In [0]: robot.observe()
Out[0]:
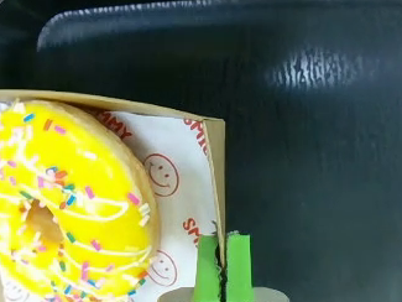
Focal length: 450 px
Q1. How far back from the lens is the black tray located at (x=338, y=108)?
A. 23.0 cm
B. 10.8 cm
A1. A

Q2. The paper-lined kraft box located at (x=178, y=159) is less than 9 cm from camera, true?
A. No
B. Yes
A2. A

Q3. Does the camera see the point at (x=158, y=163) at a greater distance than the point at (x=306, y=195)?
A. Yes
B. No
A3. B

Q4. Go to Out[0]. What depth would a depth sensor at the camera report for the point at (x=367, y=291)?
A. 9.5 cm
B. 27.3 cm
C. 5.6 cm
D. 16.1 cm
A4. B

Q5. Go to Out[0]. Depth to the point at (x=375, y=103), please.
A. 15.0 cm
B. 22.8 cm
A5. B

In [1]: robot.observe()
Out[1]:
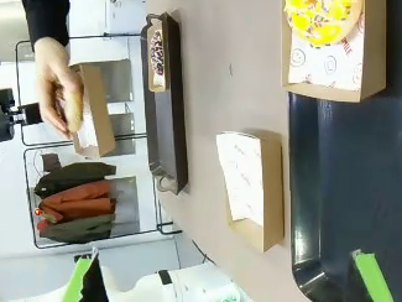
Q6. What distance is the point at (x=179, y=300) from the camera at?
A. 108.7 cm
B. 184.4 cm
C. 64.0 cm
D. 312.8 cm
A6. A

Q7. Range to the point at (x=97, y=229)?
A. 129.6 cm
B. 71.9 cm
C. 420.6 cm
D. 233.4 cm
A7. C

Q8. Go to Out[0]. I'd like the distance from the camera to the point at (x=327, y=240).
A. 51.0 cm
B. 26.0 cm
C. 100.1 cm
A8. B

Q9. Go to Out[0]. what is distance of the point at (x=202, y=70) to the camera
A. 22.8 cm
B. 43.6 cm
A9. A

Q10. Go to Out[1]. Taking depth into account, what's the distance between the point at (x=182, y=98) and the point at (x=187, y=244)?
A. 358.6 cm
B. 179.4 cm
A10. A

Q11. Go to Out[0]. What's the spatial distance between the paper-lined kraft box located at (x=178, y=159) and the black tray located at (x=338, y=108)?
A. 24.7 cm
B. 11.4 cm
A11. B

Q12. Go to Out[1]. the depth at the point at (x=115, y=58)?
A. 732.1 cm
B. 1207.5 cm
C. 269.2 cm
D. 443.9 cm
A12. D

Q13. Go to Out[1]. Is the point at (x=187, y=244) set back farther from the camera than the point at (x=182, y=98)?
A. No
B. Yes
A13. B

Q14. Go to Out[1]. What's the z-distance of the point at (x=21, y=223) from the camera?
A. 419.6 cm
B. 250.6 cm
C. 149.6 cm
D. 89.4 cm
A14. A

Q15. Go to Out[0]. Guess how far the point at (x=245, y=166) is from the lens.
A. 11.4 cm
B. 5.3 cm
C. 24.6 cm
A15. C

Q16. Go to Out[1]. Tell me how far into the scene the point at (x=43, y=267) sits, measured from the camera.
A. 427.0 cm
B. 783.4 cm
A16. A

